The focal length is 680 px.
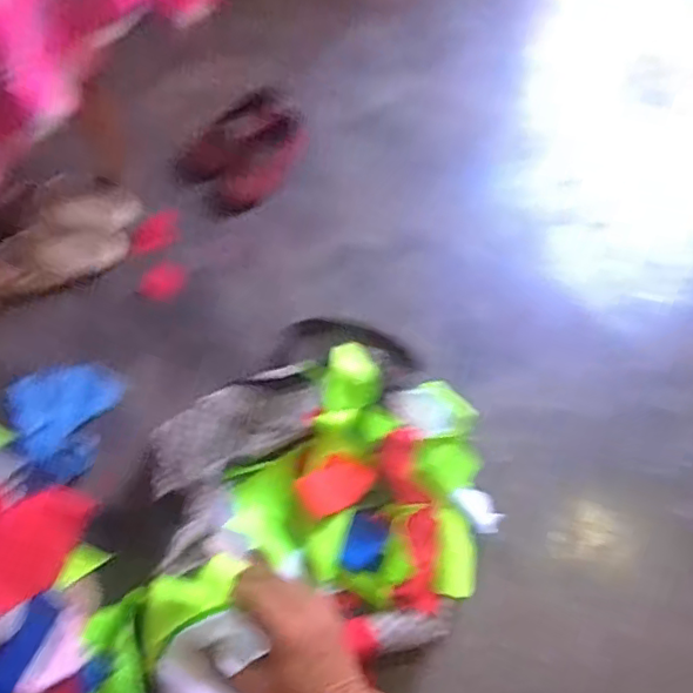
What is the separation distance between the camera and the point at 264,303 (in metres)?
1.18

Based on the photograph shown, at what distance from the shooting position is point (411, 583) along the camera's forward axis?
87.9 centimetres

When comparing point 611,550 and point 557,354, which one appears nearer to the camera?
point 611,550

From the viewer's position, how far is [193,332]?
1.14 m

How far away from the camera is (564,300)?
1.22 meters

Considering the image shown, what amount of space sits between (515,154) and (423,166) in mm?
213

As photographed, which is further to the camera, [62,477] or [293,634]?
[62,477]

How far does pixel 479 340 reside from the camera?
1.17 meters

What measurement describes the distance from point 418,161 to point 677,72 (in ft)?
2.60

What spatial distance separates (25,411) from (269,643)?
2.207 feet

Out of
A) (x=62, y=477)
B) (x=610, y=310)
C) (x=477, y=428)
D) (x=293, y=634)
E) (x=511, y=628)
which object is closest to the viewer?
(x=293, y=634)

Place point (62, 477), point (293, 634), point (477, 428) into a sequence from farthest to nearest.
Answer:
point (477, 428) > point (62, 477) > point (293, 634)

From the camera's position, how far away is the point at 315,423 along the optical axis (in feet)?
3.19

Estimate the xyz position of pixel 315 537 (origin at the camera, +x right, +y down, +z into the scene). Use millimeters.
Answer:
(-42, 258, 883)

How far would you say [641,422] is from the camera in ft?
3.54

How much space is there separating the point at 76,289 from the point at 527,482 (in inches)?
29.62

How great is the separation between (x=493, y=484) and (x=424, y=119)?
28.49 inches

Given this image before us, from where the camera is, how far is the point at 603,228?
129.1 cm

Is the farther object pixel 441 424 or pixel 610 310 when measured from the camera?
pixel 610 310

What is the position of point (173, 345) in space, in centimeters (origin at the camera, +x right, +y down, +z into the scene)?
(-28.0, 0.8, 112.3)

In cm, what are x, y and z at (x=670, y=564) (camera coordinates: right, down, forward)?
(47.7, 32.3, 96.7)

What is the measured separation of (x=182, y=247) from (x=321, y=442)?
44.6cm

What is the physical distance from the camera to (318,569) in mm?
871
